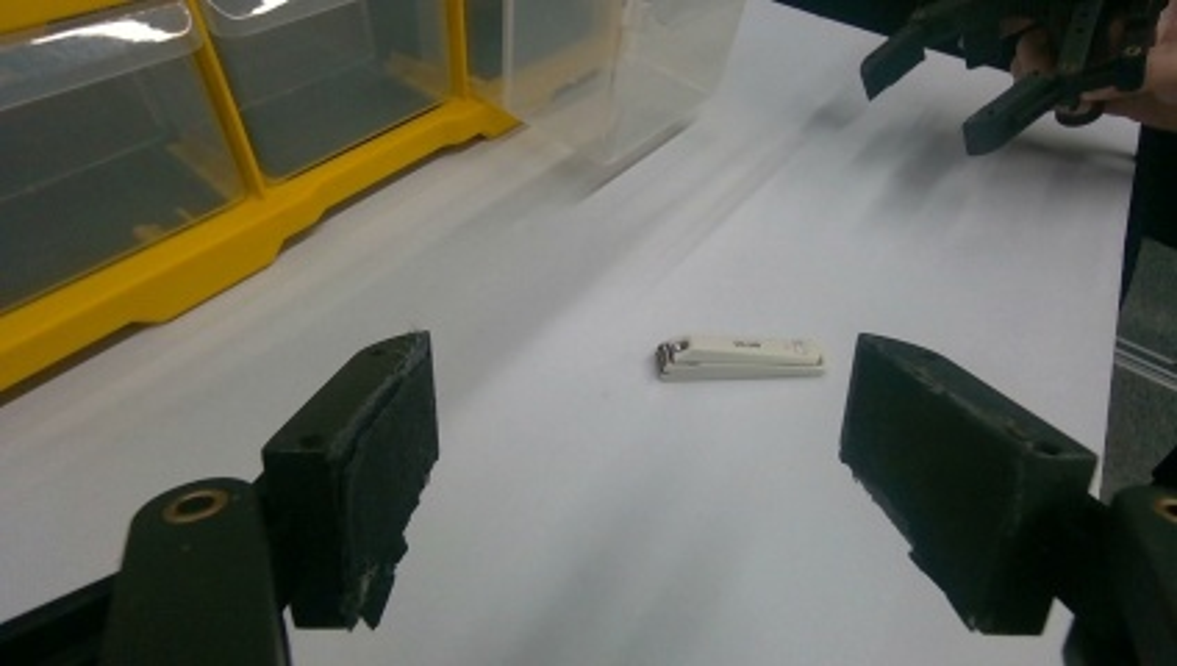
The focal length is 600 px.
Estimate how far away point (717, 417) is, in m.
0.237
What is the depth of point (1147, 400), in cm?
106.2
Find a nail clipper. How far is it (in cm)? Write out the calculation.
Pixel: (739, 356)
Edges: (656, 357), (823, 357)
Apparent size = 823 − 656 = 167 px
Real size ≈ 7.1 cm
Depth = focal length × real size ÷ apparent size = 600 × 7.1 ÷ 167 = 25.5 cm
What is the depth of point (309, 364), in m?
0.236
